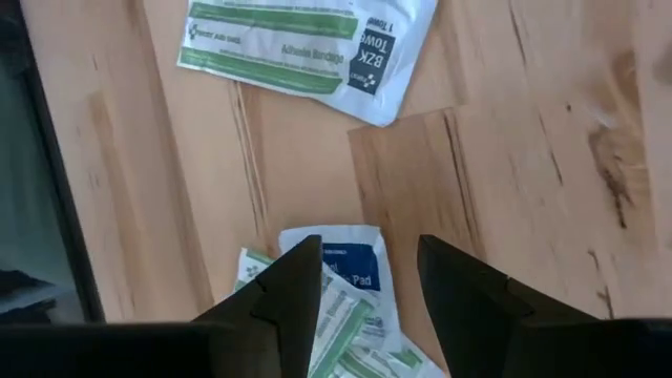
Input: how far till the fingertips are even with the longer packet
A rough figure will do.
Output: Roughly 41 millimetres ahead of the tips.
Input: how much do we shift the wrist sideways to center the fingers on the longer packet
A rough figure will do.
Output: 25 millimetres left.
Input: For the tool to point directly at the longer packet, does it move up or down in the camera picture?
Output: Needs to go up.
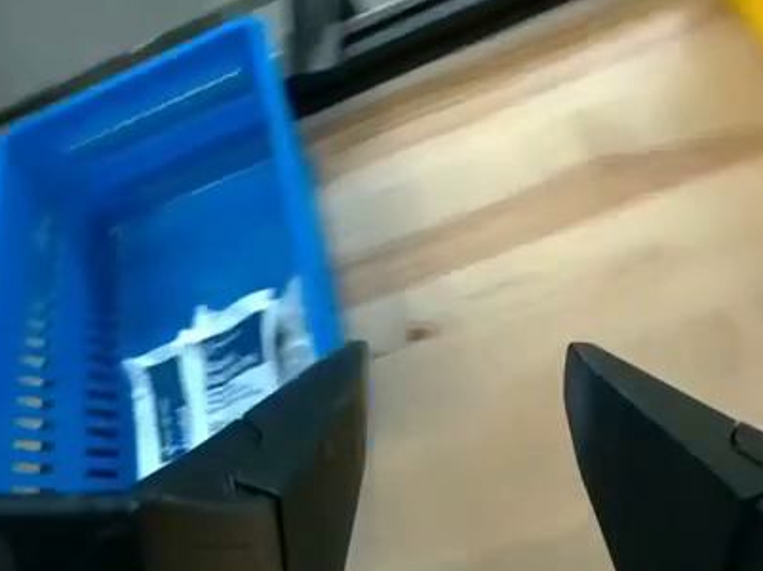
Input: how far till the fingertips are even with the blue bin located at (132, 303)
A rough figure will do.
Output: Roughly 119 millimetres ahead of the tips.
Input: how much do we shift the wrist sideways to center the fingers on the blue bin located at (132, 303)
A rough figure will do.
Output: 116 millimetres left.
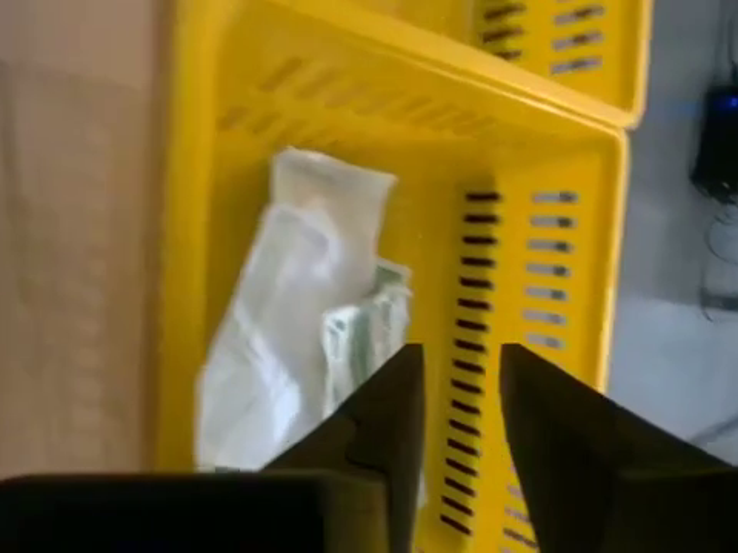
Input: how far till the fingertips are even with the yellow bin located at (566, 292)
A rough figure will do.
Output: Roughly 35 millimetres ahead of the tips.
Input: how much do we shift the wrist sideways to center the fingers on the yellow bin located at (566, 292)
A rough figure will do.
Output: 30 millimetres right.
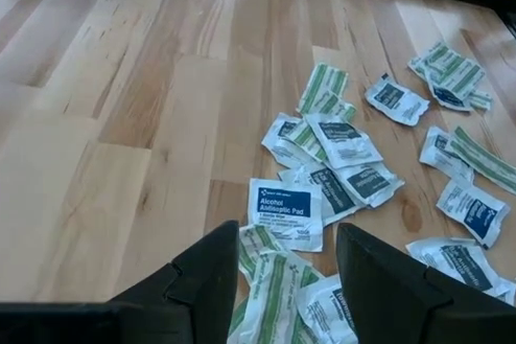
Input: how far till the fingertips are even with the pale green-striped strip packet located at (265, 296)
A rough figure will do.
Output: Roughly 61 millimetres ahead of the tips.
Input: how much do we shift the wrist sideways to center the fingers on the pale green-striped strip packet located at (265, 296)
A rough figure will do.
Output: 8 millimetres left.
